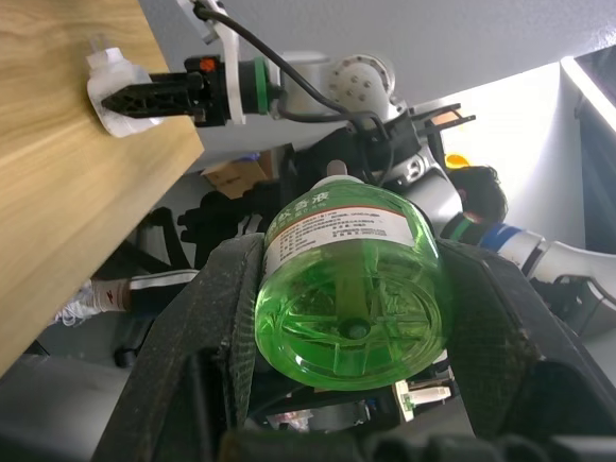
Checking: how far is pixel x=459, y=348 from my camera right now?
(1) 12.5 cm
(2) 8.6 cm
2

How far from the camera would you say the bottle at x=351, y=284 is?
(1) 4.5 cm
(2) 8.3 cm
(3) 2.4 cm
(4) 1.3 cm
2

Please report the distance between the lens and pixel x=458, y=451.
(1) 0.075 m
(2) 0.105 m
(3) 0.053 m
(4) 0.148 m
3

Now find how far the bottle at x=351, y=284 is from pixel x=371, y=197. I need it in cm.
2.3 cm.

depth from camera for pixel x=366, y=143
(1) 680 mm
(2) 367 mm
2

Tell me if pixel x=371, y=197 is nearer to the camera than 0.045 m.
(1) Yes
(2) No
2

